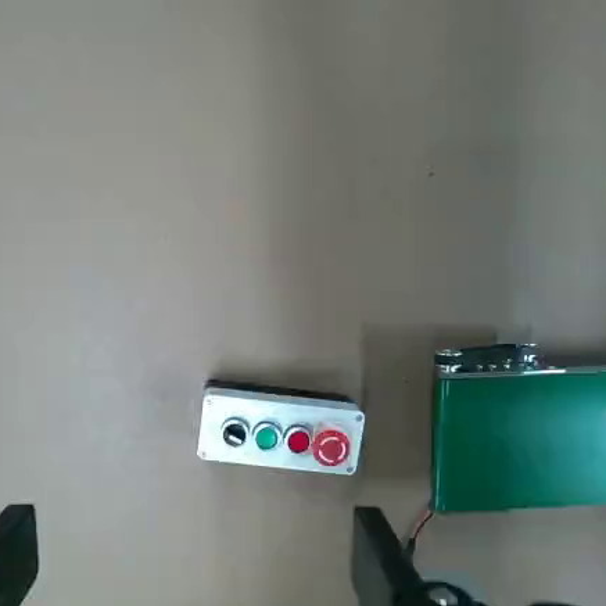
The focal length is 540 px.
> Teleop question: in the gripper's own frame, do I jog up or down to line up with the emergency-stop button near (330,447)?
down
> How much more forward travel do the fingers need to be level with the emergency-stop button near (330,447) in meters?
0.384
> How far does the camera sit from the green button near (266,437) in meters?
0.555
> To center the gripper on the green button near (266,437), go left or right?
right
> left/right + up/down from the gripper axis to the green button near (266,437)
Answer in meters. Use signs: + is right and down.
0.043, 0.099
